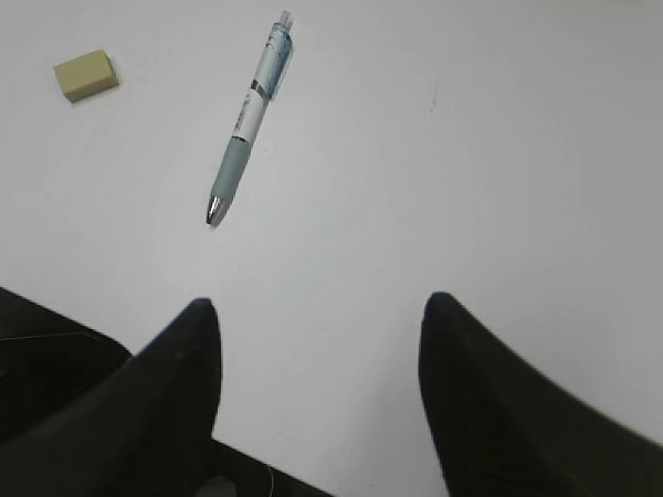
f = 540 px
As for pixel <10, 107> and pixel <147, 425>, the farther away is pixel <10, 107>.
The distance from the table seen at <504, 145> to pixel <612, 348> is 130 mm.
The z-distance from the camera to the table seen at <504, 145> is 330 mm.
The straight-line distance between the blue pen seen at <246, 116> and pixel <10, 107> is 148 mm.
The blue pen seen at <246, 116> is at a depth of 322 mm.
